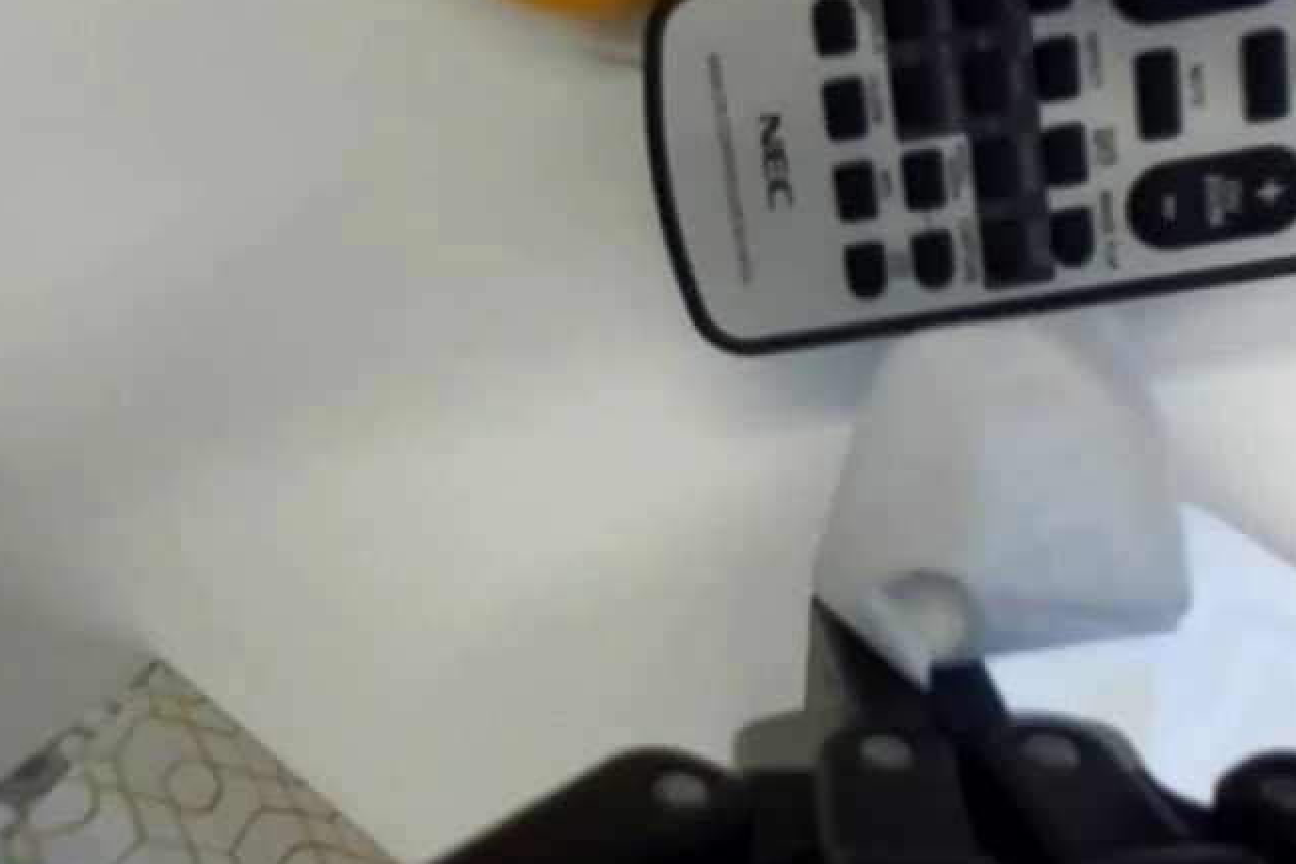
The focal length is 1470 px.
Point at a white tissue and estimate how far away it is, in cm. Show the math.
Pixel: (1009, 489)
Opposite edges: (824, 527), (1168, 458)
Span in the image = √((1168 − 824)² + (527 − 458)²) = 351 px
Actual span ≈ 3.8 cm
Depth = focal length × actual span / span in the image = 1470 × 3.8 / 351 = 15.9 cm
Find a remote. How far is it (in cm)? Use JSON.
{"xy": [1264, 95], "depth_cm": 18.6}
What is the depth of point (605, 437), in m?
0.236
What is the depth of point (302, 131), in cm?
22.8
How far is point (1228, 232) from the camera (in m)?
0.193
